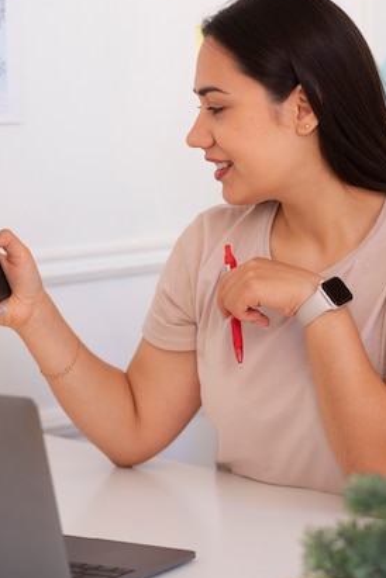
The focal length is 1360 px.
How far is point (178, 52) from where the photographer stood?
246 centimetres

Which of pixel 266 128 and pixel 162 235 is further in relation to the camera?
pixel 162 235

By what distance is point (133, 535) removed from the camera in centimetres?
153

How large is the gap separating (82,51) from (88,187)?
0.24 meters

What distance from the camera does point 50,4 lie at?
2.27 m

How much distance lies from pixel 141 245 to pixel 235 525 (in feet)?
3.21

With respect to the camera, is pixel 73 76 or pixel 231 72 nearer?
pixel 231 72

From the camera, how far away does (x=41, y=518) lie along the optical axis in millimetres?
1230

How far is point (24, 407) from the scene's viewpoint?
1.18 m

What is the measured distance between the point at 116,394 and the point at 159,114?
0.73 meters

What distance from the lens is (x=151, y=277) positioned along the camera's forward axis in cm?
249

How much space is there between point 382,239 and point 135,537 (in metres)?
0.53

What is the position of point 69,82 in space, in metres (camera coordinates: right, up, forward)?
(-0.21, 0.35, 2.32)

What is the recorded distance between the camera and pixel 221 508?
5.32 ft

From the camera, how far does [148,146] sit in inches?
96.4

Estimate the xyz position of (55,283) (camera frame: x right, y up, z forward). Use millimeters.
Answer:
(-235, 10, 2333)

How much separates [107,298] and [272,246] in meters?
0.60

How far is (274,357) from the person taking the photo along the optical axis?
1.80 metres

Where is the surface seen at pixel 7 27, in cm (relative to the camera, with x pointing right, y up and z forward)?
(-30, 43, 221)

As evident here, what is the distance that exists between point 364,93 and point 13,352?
814mm

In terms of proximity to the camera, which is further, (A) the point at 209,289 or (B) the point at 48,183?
(B) the point at 48,183
